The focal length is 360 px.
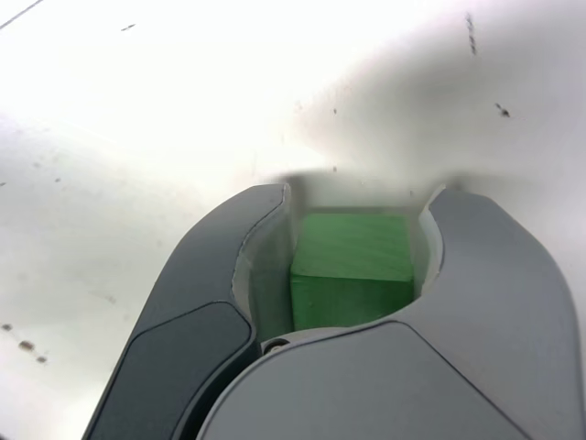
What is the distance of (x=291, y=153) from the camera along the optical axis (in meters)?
0.151

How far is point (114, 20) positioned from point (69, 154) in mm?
68

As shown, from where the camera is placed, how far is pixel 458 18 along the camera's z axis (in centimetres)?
11.7

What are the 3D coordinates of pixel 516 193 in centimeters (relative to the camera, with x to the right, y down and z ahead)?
(9.4, -1.1, 14.6)

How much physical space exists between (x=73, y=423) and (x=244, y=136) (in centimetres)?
33.4

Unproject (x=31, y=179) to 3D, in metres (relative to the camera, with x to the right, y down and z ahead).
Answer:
(-0.130, -0.021, 0.178)

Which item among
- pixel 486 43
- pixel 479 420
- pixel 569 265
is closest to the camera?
pixel 479 420

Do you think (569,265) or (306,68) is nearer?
(306,68)

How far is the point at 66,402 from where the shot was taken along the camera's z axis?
304mm

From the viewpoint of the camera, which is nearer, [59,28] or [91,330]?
[59,28]

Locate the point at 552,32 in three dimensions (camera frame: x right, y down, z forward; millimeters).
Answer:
(85, -61, 115)

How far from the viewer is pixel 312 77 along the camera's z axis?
13.3 centimetres

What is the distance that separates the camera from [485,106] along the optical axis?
13.0cm

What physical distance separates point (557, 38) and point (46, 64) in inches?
7.47

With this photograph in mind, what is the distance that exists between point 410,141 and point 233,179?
77 mm

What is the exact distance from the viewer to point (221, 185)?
0.165m

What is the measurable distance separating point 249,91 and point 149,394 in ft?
0.370

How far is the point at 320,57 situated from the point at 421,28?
0.115 feet

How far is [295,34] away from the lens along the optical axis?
12.6 cm

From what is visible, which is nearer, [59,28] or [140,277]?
[59,28]

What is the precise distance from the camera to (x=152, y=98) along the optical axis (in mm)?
147

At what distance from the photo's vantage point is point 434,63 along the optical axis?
0.125 meters

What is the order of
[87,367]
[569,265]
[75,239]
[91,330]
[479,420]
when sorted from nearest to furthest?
[479,420]
[569,265]
[75,239]
[91,330]
[87,367]
